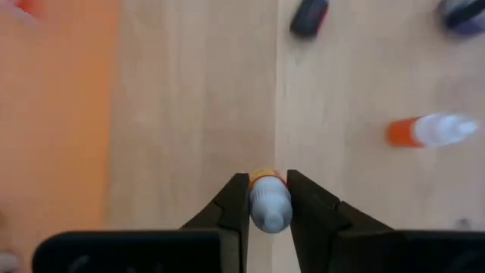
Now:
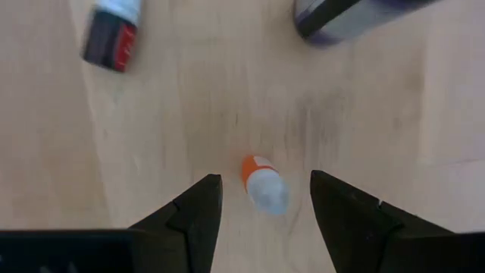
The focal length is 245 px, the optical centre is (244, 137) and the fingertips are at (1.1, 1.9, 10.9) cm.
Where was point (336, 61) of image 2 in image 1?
[476, 48]
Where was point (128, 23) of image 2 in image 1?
[326, 4]
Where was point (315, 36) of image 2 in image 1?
[462, 25]
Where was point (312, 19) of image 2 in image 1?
[463, 12]
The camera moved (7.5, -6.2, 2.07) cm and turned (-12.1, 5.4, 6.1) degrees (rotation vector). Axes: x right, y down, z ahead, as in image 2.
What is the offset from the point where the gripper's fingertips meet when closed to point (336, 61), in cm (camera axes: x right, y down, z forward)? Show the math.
Match in image 1: (476, 48)
Lens distortion: small
Without the rotation = (476, 48) rotated by (12.1, -5.4, -6.1) degrees = (445, -31)
Disparity in x = 445 - 336 = 109 px
Pixels from centre = 445 - 244 = 201 px
Depth = (focal length * move right - pixels from centre * move ahead) / disparity = (245 * 7.5 - 201 * 2.07) / 109 = (1837.5 - 416.07) / 109 = 1421.43 / 109 = 13.0 cm
Right of the camera = (x - centre x) * depth / focal length = (336 - 244) * 13.0 / 245 = 4.9 cm
Down from the camera = (y - centre y) * depth / focal length = (61 - 137) * 13.0 / 245 = -4.0 cm
From the fingertips = (right, down, depth) - fingertips = (4.9, -4.0, 13.0) - (1.1, 1.9, 10.9) = (3.8, -5.9, 2.1) cm
Between the fingers? no
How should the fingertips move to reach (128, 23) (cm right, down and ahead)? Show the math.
Match in image 1: (326, 4)
Lens distortion: small
Without the rotation = (326, 4) rotated by (12.1, -5.4, -6.1) degrees = (292, -76)
Disparity in x = 292 - 128 = 164 px
Pixels from centre = 292 - 244 = 48 px
Depth = (focal length * move right - pixels from centre * move ahead) / disparity = (245 * 7.5 - 48 * 2.07) / 164 = (1837.5 - 99.36) / 164 = 1738.14 / 164 = 10.6 cm
Right of the camera = (x - centre x) * depth / focal length = (128 - 244) * 10.6 / 245 = -5.0 cm
Down from the camera = (y - centre y) * depth / focal length = (23 - 137) * 10.6 / 245 = -4.9 cm
From the fingertips = (right, down, depth) - fingertips = (-5.0, -4.9, 10.6) - (1.1, 1.9, 10.9) = (-6.1, -6.8, -0.3) cm
Between the fingers? no
